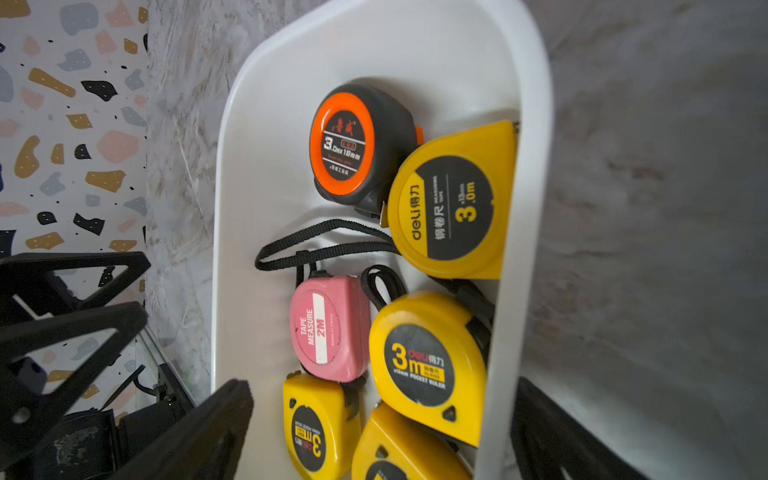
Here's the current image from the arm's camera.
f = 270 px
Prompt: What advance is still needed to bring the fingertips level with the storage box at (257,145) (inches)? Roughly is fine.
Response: about 4 in

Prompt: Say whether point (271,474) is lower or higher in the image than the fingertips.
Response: lower

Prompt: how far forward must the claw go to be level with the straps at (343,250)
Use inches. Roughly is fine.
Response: about 3 in

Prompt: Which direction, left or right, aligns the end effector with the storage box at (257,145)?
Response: left

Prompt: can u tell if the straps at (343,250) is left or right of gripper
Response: left

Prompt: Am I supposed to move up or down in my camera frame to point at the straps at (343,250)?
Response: up

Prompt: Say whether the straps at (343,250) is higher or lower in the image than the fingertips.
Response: higher

